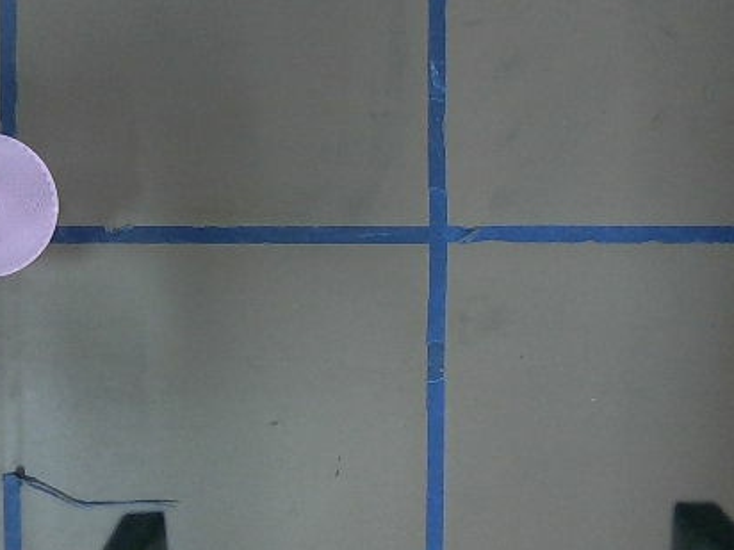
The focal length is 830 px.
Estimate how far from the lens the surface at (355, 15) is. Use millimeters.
Close to 463 mm.
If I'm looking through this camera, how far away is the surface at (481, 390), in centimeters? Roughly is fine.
Close to 49 cm.
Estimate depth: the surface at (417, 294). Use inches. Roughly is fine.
That's 19 in.
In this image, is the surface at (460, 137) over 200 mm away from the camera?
Yes
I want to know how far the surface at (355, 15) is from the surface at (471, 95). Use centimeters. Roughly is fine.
8 cm or so.
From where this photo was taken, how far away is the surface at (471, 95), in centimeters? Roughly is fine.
47 cm from the camera.
